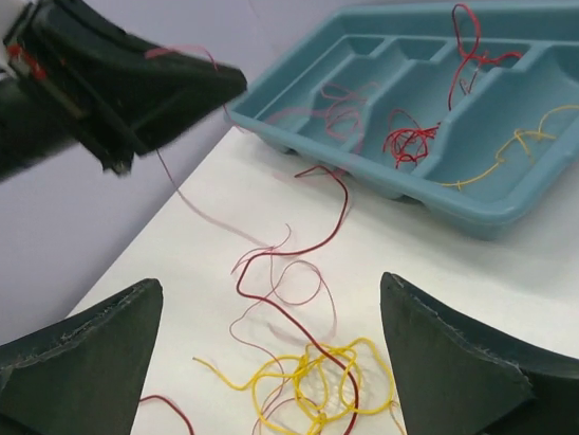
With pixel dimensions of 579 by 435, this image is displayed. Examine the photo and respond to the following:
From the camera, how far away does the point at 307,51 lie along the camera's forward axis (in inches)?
28.99

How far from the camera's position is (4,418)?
6.4 cm

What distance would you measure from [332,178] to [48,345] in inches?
20.86

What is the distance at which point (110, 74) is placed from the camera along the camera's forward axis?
0.767 feet

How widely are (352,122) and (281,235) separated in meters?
0.21

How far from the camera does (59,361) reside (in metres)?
0.08

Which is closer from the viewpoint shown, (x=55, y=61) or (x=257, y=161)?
(x=55, y=61)

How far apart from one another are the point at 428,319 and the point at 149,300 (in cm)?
8.5

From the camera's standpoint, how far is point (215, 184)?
29.30 inches

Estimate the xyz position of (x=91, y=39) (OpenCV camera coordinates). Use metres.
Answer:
(-0.109, -0.097, 0.229)

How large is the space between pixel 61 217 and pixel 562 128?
2.378 ft

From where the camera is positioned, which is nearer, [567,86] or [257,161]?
[567,86]

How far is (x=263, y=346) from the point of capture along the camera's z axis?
0.46 m

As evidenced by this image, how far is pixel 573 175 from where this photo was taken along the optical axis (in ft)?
1.38

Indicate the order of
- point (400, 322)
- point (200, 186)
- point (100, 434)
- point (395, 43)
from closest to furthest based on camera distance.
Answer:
1. point (100, 434)
2. point (400, 322)
3. point (395, 43)
4. point (200, 186)

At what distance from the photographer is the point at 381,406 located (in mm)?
356

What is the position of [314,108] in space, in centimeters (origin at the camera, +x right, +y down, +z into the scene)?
(3.7, -16.3, 63.3)

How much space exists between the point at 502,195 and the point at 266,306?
287 millimetres

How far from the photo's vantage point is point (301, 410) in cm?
39.1

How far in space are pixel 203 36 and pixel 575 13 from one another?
0.60m

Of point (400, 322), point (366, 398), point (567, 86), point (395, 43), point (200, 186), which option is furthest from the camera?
point (200, 186)

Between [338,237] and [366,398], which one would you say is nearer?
[366,398]

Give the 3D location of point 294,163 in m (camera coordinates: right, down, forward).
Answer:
(0.007, -0.085, 0.666)
